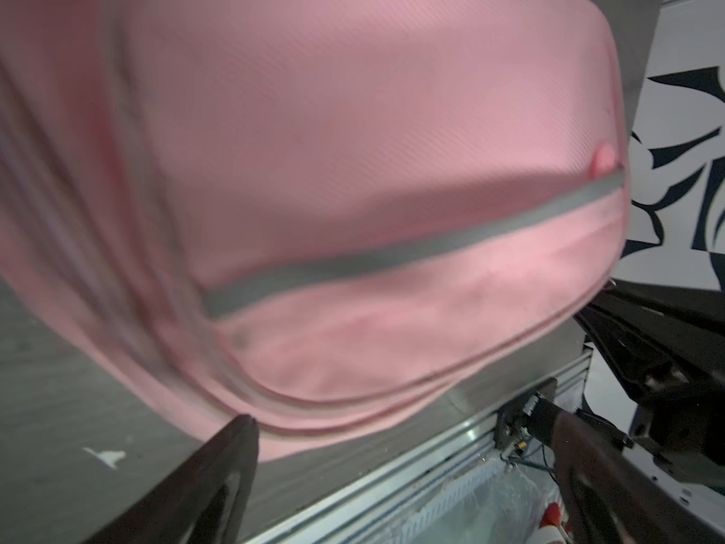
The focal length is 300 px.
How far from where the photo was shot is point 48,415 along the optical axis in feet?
0.572

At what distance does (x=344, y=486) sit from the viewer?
0.307 metres

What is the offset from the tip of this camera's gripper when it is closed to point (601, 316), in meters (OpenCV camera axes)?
(0.122, -0.024, 0.060)

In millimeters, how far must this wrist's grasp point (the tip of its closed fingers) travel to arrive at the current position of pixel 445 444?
353

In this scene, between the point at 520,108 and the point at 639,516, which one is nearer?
the point at 639,516

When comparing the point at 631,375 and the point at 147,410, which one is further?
the point at 147,410

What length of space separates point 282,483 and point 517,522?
0.610 meters

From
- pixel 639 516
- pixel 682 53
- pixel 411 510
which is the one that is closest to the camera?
pixel 639 516

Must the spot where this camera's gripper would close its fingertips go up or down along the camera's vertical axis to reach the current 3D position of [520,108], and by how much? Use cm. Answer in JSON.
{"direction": "up", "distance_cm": 11.2}

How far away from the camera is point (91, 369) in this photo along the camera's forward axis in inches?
7.04

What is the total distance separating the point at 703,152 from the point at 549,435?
594 mm

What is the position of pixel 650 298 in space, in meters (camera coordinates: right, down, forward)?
(0.152, 0.013, 0.143)

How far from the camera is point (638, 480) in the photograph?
64 millimetres

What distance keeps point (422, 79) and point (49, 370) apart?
0.700ft

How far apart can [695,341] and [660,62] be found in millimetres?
776

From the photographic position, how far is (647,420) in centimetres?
15.5

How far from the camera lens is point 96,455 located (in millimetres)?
190

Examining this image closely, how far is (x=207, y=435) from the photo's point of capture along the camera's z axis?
16.9cm

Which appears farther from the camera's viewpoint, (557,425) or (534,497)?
(534,497)

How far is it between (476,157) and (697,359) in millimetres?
139

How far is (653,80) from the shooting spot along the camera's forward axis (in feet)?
1.847

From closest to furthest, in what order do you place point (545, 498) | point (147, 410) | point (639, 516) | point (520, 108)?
point (639, 516)
point (520, 108)
point (147, 410)
point (545, 498)

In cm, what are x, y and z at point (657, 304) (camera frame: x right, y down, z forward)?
(15.5, 1.6, 14.2)

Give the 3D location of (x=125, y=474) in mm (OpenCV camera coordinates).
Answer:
(-135, 109, 199)

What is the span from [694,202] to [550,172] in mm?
703

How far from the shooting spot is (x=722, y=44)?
0.476 m

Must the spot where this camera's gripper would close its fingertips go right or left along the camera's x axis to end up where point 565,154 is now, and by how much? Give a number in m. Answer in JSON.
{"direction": "right", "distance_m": 0.083}
